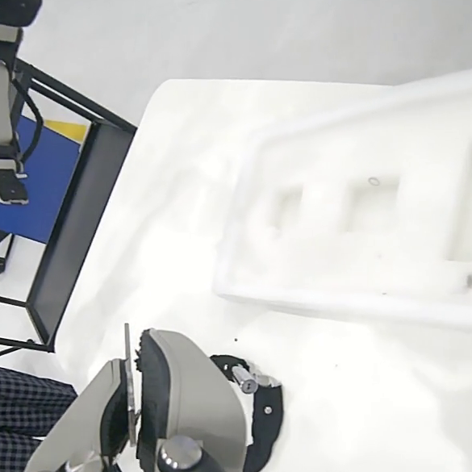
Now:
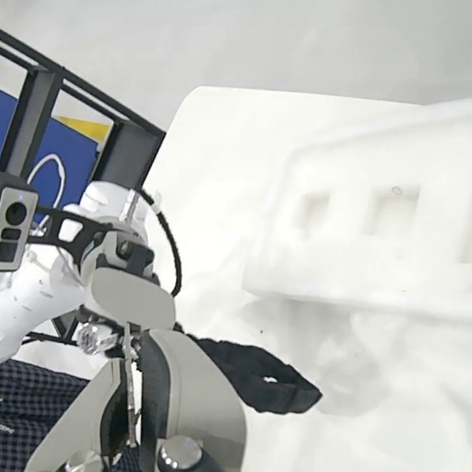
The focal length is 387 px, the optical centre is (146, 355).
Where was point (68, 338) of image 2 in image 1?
[51, 345]
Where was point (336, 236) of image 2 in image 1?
[310, 234]
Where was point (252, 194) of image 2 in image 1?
[223, 190]
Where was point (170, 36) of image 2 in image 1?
[151, 33]
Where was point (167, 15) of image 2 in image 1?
[147, 12]
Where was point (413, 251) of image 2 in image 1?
[394, 248]
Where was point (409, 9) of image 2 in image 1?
out of view
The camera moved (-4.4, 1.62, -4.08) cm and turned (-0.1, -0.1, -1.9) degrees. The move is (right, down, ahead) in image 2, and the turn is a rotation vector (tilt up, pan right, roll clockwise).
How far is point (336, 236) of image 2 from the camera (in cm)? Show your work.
Match in image 1: (310, 234)
Lens distortion: too large to triangulate
Depth ≈ 43.3 cm
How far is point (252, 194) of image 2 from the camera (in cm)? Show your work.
Match in image 1: (223, 190)
Lens distortion: small
Corrected for the turn = (223, 190) rotated by (0.1, 0.1, 1.9) degrees = (229, 192)
Shift in x = 229 - 252 = -23 px
Pixels from centre = 229 - 146 = 83 px
Depth = (focal length · move right - pixels from centre · move ahead) / shift = (387 · (-4.4) - 83 · (-4.08)) / (-23) = (-1702.8 - (-338.64)) / (-23) = -1364.16 / (-23) = 59.3 cm
